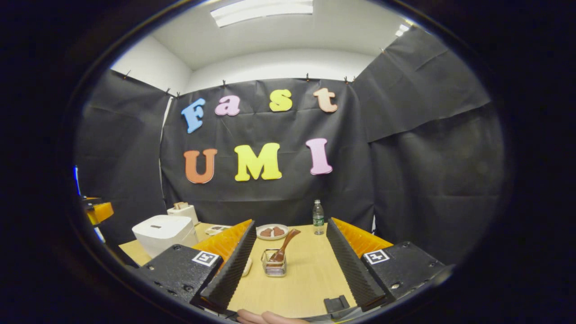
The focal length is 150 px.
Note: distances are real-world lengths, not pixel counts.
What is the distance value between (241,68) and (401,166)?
1.853 metres

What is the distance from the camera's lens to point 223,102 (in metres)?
1.052

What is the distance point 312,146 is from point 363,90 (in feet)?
2.356

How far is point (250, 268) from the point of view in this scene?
39.6 cm

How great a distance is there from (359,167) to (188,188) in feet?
4.501

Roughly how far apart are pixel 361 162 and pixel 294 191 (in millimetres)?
578

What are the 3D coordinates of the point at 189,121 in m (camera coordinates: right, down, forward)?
(-0.882, -0.441, 1.015)

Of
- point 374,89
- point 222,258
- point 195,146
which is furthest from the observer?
point 195,146

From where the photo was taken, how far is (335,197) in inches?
41.03

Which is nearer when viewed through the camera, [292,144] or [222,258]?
[222,258]

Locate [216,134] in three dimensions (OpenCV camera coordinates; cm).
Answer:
(-57.4, -28.1, 103.4)

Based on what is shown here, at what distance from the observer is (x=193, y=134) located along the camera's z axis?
1.015 metres

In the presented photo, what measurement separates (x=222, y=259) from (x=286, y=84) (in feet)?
4.369

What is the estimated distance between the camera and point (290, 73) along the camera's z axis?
3.781 feet

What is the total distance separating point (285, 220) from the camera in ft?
3.285

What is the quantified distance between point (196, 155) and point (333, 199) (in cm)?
114.9

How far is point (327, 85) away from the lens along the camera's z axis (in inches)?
43.30

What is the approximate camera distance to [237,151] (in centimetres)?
103.6

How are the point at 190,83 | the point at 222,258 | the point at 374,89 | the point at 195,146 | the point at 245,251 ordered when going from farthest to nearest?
1. the point at 190,83
2. the point at 195,146
3. the point at 374,89
4. the point at 245,251
5. the point at 222,258

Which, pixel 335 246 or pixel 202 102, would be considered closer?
pixel 335 246

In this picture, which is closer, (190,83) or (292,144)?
(292,144)

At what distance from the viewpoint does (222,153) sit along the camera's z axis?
1026mm

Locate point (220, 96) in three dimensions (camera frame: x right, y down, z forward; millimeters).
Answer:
(-609, -697, 1052)
